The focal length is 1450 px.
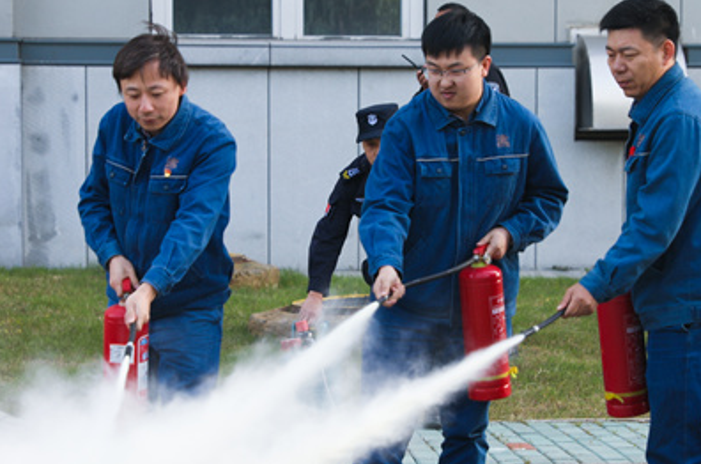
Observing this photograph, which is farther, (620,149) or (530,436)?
(620,149)

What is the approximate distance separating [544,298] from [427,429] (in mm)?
4091

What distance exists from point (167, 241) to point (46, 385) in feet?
12.3

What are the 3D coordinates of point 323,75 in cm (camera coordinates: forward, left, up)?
(1407, 26, 150)

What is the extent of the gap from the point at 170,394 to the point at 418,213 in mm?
1145

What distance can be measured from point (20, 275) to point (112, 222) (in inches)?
294

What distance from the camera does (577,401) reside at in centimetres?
860

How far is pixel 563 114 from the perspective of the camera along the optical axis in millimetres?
14203

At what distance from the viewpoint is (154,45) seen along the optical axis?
17.4ft

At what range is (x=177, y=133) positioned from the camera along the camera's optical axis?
17.8 feet

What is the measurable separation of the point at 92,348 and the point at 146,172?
430 centimetres

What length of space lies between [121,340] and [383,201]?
43.2 inches

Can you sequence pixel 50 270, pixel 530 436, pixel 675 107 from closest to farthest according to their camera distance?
pixel 675 107 → pixel 530 436 → pixel 50 270

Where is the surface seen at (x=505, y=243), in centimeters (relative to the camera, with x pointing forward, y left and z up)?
(531, -56, -4)

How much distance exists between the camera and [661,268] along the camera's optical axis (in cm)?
515

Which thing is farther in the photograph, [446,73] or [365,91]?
[365,91]

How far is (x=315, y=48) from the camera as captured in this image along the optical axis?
14.0m

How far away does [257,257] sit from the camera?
1401 cm

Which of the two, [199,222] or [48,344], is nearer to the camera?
[199,222]

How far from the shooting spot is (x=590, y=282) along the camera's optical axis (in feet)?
16.3

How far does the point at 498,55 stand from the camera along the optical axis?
14.2 m

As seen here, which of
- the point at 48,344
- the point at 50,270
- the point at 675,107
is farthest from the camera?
the point at 50,270

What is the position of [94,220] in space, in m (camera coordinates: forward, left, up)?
(5.58, 0.98, 0.04)
